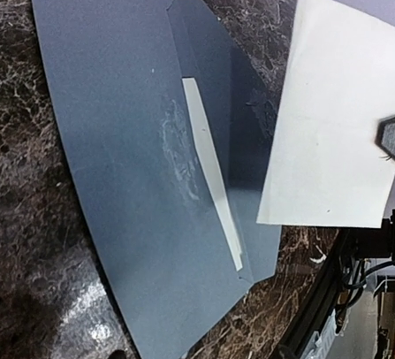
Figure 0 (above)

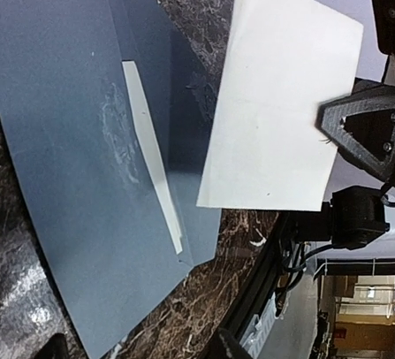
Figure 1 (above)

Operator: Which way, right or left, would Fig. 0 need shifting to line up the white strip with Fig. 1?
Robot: Left.
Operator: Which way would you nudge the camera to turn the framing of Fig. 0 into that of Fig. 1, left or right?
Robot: Right.
